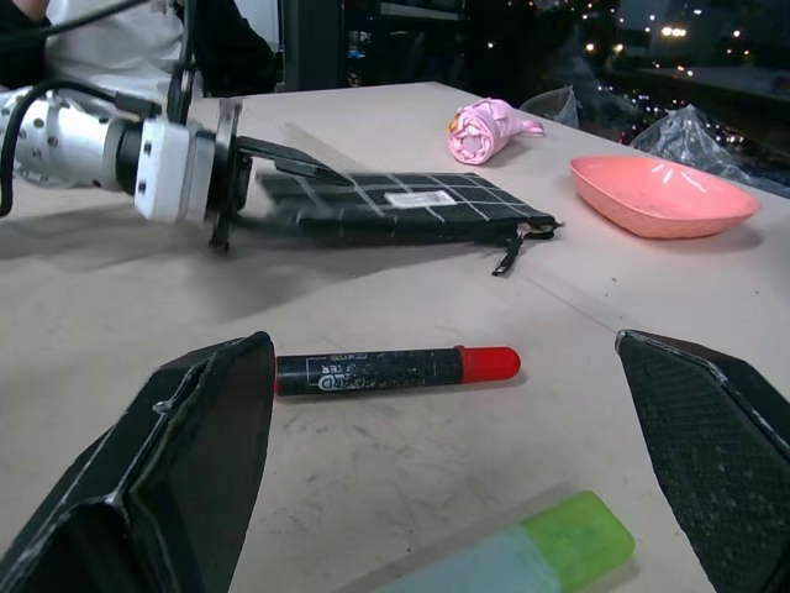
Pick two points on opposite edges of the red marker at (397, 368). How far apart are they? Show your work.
Actual size ~ 1.8 cm
Opposite edges: (397, 351), (399, 388)
Size in pixels = sqrt((399 - 397)**2 + (388 - 351)**2) = 37 px
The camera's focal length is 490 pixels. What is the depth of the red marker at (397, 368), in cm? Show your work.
Depth = focal length * actual size / size in pixels = 490 * 1.8 / 37 = 23.8 cm
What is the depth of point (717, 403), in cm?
6.9
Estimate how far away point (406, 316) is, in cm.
28.7
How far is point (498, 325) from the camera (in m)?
0.286
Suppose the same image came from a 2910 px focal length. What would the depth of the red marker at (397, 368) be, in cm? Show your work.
Depth = focal length * actual size / size in pixels = 2910 * 1.8 / 37 = 141.6 cm
